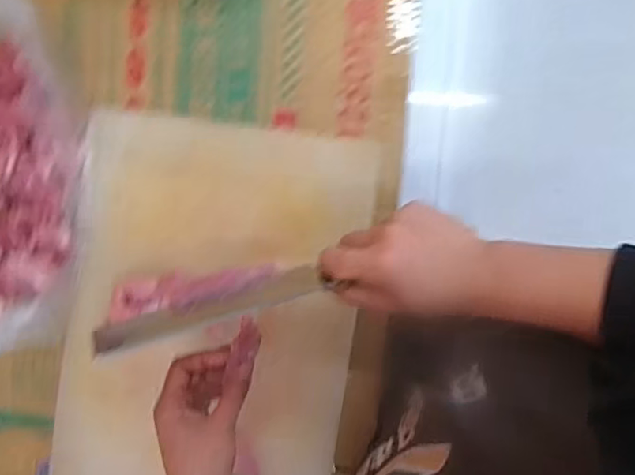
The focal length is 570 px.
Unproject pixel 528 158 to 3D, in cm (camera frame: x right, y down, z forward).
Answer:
(53.7, -20.1, 148.7)

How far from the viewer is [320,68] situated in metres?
0.629

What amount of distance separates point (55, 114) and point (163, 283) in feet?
0.725

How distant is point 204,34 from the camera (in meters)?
0.644

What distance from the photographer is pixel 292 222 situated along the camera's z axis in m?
0.623

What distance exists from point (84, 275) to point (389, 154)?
370 millimetres

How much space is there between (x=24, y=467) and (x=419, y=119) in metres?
1.162

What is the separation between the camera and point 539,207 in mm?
1484

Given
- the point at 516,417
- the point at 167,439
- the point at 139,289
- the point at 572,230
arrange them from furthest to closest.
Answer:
1. the point at 572,230
2. the point at 139,289
3. the point at 167,439
4. the point at 516,417

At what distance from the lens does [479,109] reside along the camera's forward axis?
58.31 inches

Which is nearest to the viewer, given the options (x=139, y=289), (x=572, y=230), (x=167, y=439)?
(x=167, y=439)

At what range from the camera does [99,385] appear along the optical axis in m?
0.658

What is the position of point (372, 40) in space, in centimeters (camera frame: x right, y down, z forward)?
(5.8, -21.0, 62.0)

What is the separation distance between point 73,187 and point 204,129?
0.163 metres

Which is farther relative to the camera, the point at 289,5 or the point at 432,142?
the point at 432,142

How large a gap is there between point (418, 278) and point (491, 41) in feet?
3.972

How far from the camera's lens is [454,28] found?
1.460 m

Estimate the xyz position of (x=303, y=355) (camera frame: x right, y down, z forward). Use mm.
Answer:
(-15, 131, 629)

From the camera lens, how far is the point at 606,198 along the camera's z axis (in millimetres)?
1447

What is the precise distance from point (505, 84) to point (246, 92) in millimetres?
1022

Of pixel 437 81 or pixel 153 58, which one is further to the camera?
pixel 437 81

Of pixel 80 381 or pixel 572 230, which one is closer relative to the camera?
pixel 80 381

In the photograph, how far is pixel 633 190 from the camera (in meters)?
1.433
